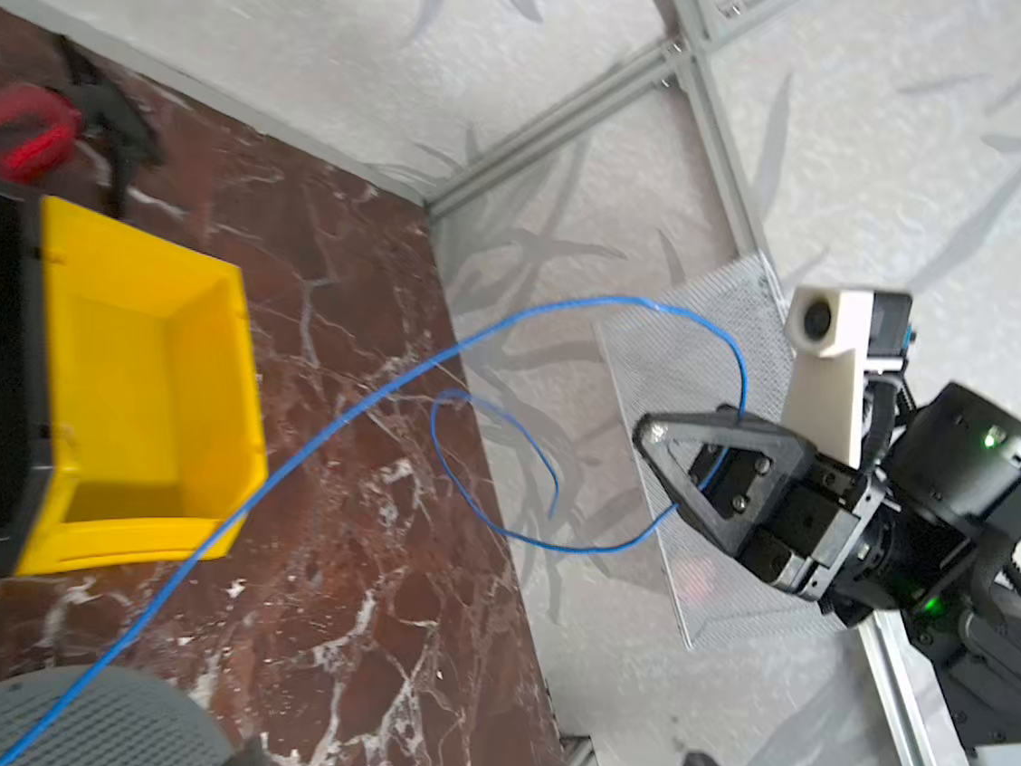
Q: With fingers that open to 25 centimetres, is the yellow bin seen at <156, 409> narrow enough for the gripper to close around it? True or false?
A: True
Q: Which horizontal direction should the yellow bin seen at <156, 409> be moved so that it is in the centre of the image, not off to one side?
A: Right
